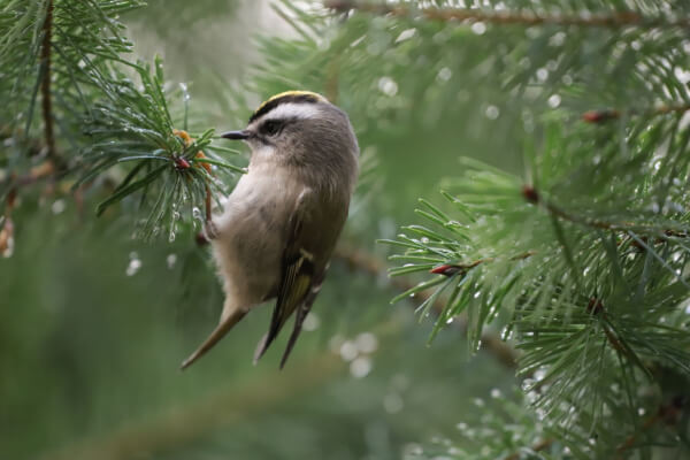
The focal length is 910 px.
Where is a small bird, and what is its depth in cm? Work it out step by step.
Location: (283, 213)
Edges: (255, 360), (315, 93)
Span in pixels = √((315 − 255)² + (360 − 93)²) = 274 px
True span ≈ 7.5 cm
Distance from the camera = focal length × true span ÷ span in pixels = 910 × 7.5 ÷ 274 = 24.9 cm
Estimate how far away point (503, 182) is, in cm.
16.1
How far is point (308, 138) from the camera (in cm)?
26.1
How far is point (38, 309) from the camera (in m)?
0.297
